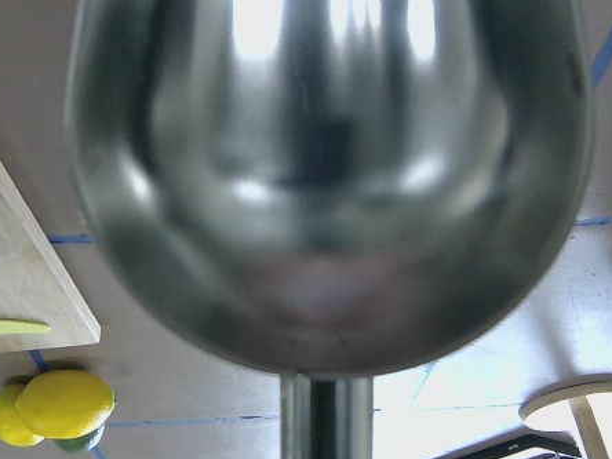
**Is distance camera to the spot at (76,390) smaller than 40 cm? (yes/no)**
no

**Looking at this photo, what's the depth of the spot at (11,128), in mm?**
~351 mm

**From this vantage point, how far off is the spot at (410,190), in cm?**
~9.3 cm

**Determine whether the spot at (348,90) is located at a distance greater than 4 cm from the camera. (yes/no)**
yes

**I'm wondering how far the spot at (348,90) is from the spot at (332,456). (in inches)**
~2.3 in

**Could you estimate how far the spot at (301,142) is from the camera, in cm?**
~8.8 cm

